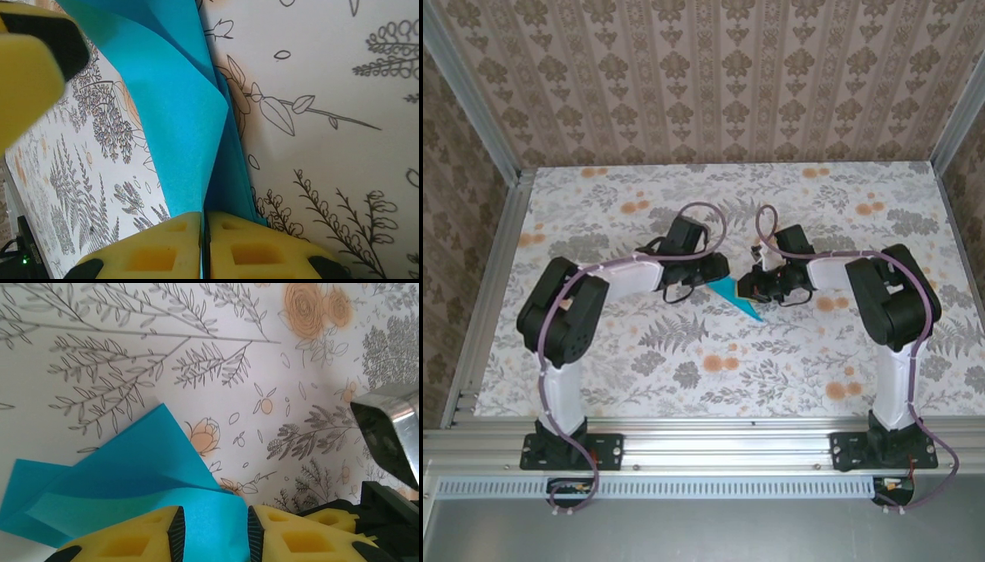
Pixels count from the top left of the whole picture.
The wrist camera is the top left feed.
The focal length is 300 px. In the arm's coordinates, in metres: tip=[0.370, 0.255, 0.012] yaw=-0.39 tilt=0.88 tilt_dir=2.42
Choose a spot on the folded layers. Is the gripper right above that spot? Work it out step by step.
Folded layers: pixel (178, 108)
Spot straight below the gripper: (218, 217)
Error right in the picture ~ -0.014 m
Error up in the picture ~ 0.035 m
Picture right, in the arm's axes = (cos(yaw), sin(yaw)) = (cos(-0.39), sin(-0.39)) = (0.925, -0.380)
Picture up, in the arm's axes = (-sin(yaw), cos(yaw)) = (0.380, 0.925)
Move = error right * picture right + error up * picture up = -0.014 * (0.925, -0.380) + 0.035 * (0.380, 0.925) = (0.000, 0.038) m
Target = tip + move = (0.370, 0.255) + (0.000, 0.038) = (0.370, 0.293) m
Length of the move = sqrt(0.000**2 + 0.038**2) = 0.038 m
Lined up (within 0.02 m)? 0.038 >= 0.02, so no
